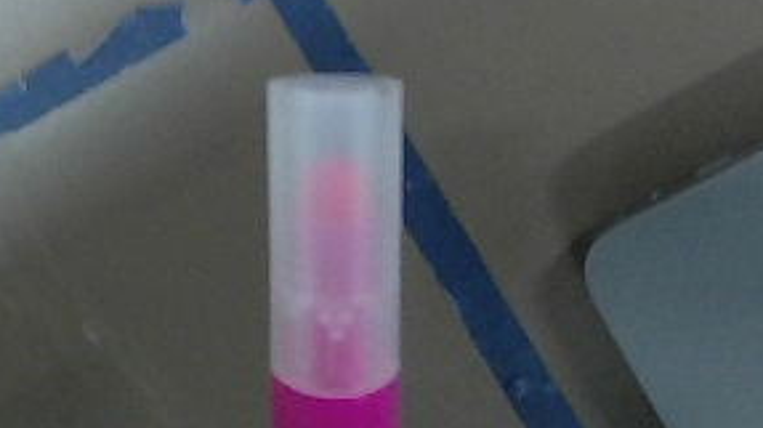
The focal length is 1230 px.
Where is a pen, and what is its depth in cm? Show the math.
Position in the image: (333, 128)
Edge pixels: (275, 401), (397, 401)
Size in the image = 397 − 275 = 122 px
True size ≈ 1.5 cm
Depth = focal length × true size ÷ size in the image = 1230 × 1.5 ÷ 122 = 15.1 cm
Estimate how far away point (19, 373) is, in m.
0.264
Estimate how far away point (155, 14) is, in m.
0.253
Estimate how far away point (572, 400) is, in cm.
25.4
